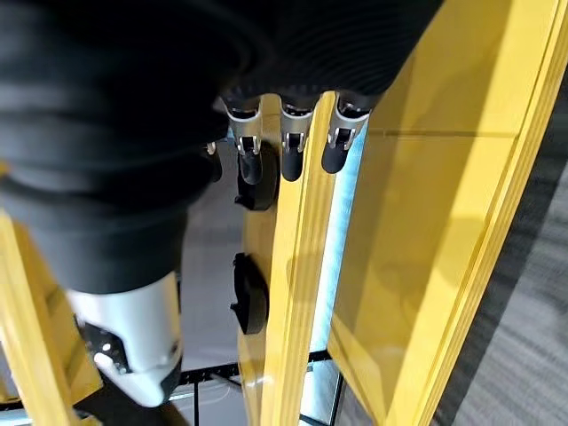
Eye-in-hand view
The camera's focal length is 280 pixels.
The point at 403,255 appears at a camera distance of 0.669m.
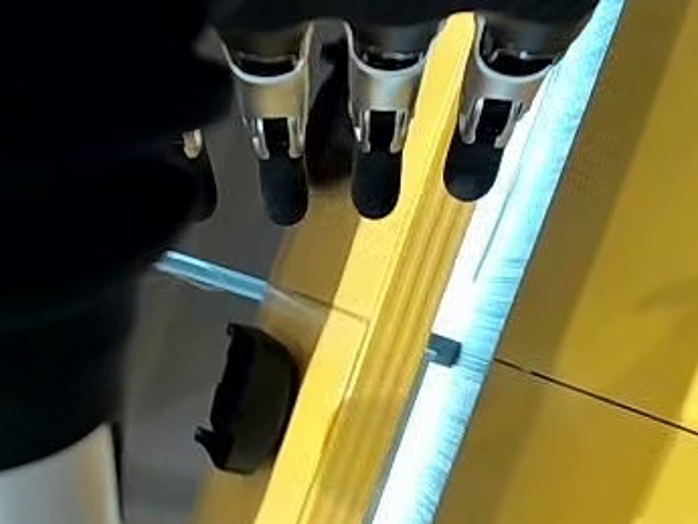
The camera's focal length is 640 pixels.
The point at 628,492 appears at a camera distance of 0.578m.
